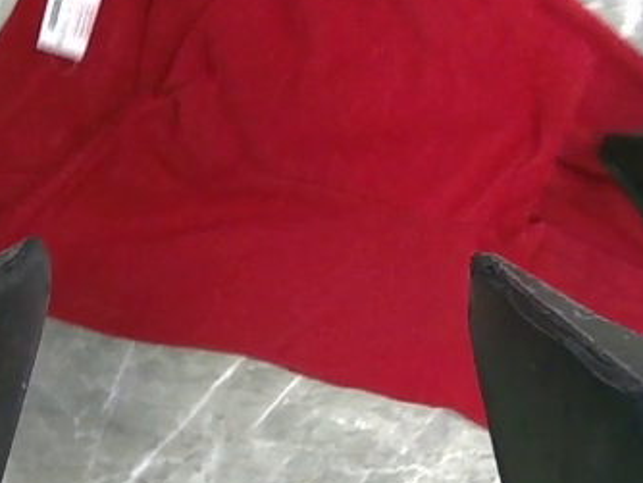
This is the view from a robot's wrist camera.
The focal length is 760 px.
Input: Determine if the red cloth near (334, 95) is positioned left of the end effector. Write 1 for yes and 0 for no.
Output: 0
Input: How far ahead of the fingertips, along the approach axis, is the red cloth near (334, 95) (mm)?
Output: 163
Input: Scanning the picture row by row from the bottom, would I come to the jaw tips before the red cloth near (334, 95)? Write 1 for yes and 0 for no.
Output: 1
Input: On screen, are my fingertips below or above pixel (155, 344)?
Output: above
